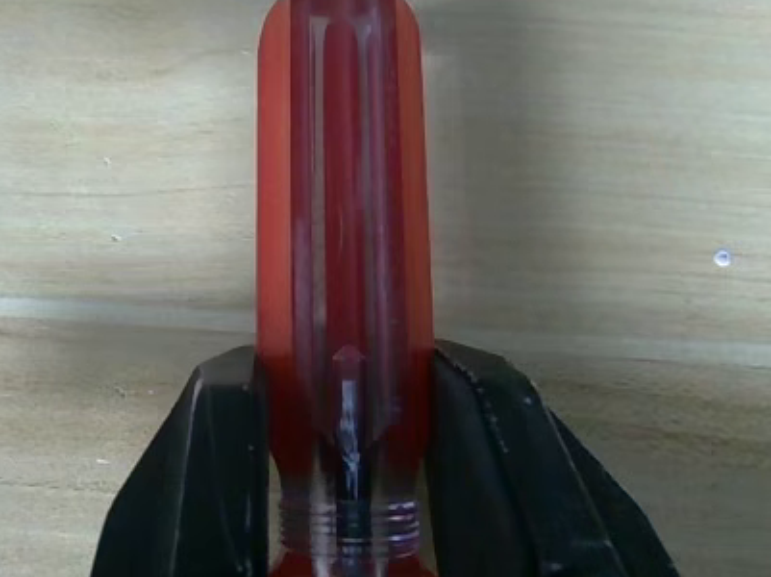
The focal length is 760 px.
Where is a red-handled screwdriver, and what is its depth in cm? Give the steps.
Location: (341, 339)
Edge pixels: (258, 355), (431, 351)
Size in the image = √((431 - 258)² + (355 - 351)²) = 173 px
Actual size ≈ 2.1 cm
Distance from the camera = focal length × actual size / size in the image = 760 × 2.1 / 173 = 9.2 cm
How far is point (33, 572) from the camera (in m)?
0.109
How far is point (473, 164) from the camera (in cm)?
12.2
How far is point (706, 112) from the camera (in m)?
0.124
